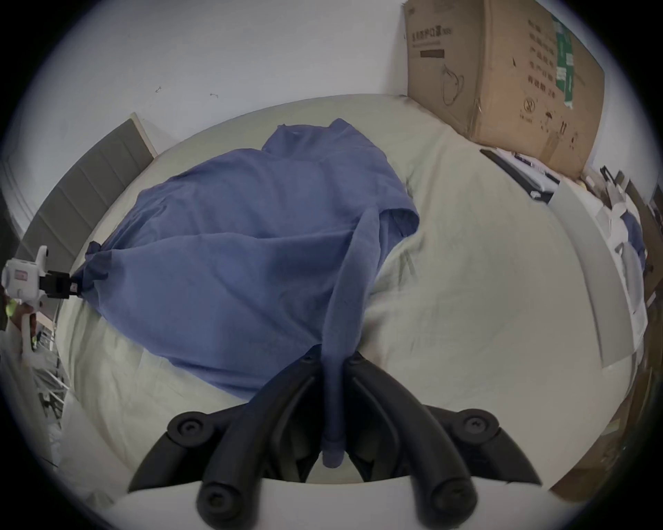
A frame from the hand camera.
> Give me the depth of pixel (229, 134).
49.0 cm
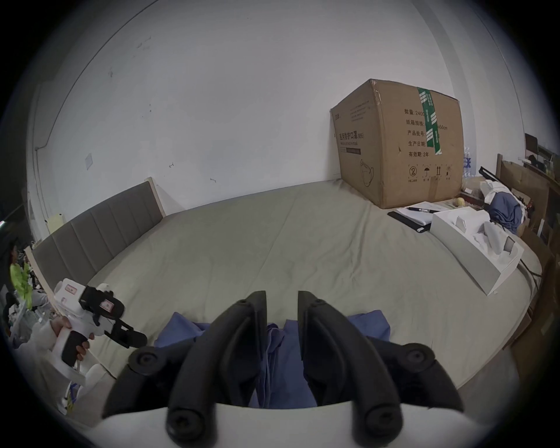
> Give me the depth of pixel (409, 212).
47.2 cm
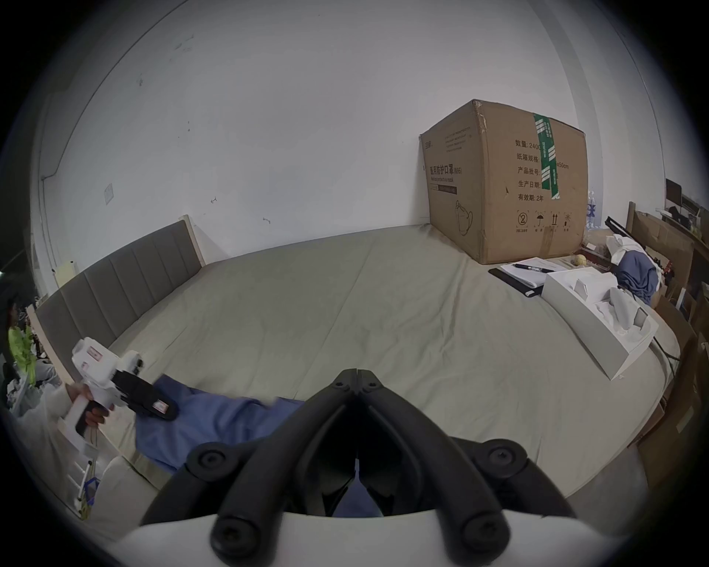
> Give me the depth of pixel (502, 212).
49.2 cm
